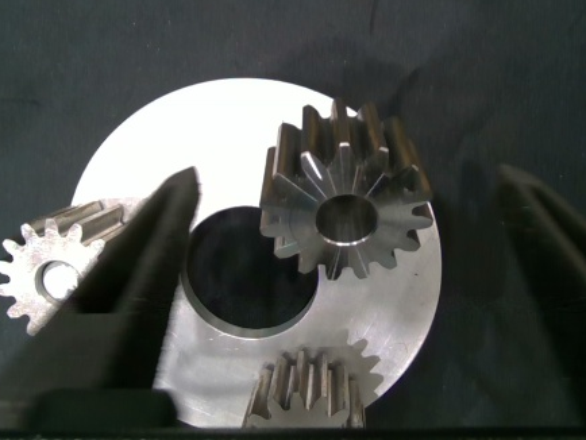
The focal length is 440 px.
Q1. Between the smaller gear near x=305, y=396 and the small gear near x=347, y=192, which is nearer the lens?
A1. The small gear.

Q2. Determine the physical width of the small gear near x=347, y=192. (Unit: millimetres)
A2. Approx. 43 millimetres.

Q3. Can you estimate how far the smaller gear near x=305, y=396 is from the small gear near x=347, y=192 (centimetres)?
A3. Approx. 7.7 centimetres.

